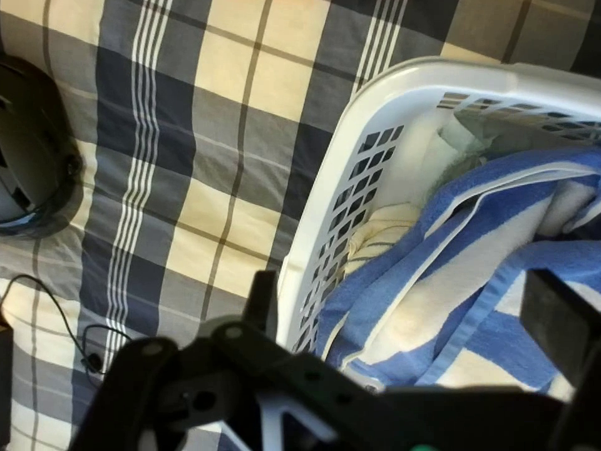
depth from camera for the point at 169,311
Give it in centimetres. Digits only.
80.1
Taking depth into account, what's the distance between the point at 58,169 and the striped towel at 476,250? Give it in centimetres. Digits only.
60.5
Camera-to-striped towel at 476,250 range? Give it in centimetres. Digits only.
50.9
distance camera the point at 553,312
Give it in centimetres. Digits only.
13.8
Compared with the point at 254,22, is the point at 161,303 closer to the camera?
No
